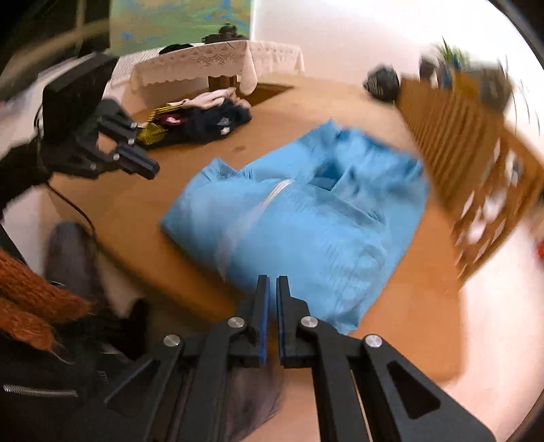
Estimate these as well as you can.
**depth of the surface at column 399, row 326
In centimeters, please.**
24.3 cm

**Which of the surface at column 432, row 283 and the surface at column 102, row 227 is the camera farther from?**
the surface at column 102, row 227

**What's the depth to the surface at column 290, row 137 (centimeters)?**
60.9 cm

